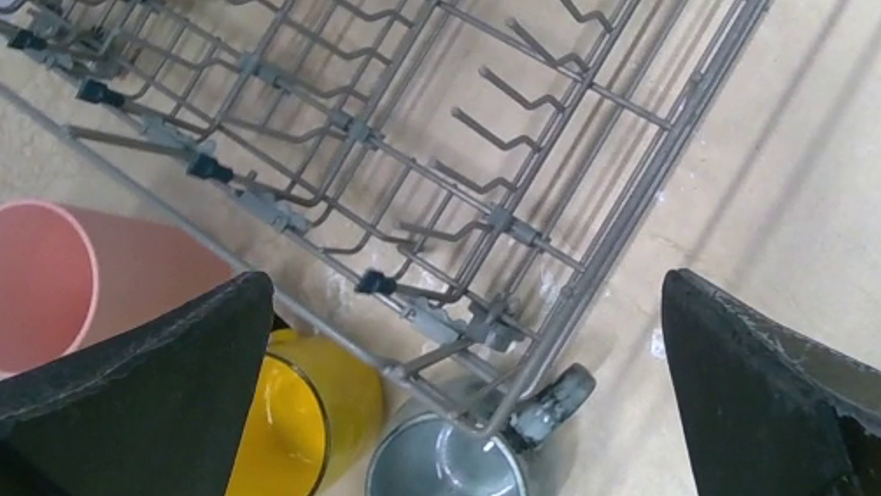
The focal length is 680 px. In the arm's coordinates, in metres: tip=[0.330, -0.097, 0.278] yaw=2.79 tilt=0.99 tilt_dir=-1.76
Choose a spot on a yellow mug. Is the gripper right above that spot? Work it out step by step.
Yellow mug: at (337, 403)
Going straight down, the gripper lands at: (590, 277)
Error right in the image: about -0.124 m
Error up in the image: about -0.065 m
Image right, in the arm's axes = (cos(yaw), sin(yaw)) = (cos(2.79), sin(2.79)) = (-0.939, 0.344)
Image up, in the arm's axes = (-sin(yaw), cos(yaw)) = (-0.344, -0.939)
Move = error right * image right + error up * image up = -0.124 * (-0.939, 0.344) + (-0.065) * (-0.344, -0.939) = (0.139, 0.018) m
New position = tip + move = (0.330, -0.097) + (0.139, 0.018) = (0.469, -0.079) m
Length of the move = sqrt(0.139^2 + 0.018^2) = 0.140 m
Lined up (within 0.02 m)? 0.140 >= 0.02, so no
